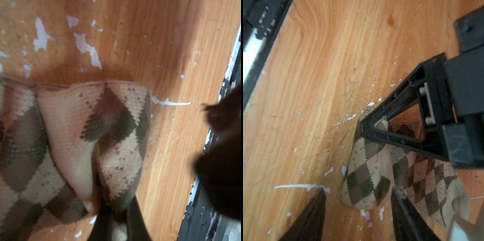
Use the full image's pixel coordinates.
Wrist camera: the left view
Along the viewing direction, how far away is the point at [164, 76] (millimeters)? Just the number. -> 106
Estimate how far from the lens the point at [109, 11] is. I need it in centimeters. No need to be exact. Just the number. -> 8
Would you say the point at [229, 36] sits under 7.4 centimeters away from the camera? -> No
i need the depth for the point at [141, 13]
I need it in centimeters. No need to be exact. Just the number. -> 9
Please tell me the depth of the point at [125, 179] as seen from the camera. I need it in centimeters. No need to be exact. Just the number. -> 7
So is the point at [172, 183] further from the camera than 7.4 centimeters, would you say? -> Yes
